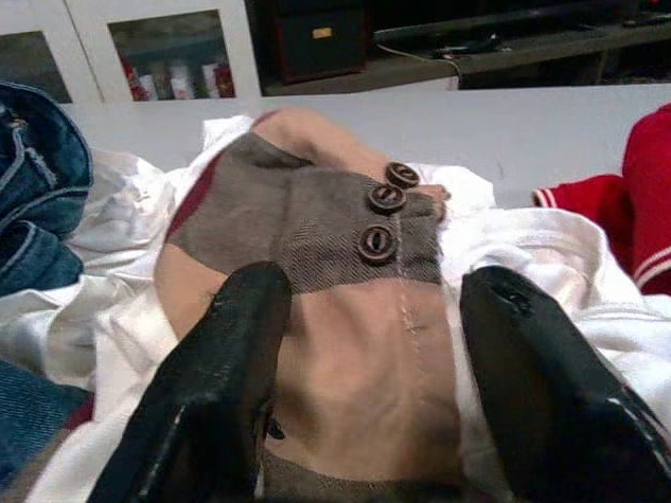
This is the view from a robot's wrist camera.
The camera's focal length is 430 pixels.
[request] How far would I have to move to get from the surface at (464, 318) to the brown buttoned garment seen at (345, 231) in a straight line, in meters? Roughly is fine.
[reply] ~0.04m
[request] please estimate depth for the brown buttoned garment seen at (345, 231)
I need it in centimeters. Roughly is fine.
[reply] ~12cm
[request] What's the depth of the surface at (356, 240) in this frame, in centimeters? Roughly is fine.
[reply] ~11cm
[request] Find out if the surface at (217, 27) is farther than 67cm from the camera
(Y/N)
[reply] Y
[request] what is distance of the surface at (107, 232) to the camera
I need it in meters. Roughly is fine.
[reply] ~0.30m
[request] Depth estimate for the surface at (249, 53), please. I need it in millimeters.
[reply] ~1077mm
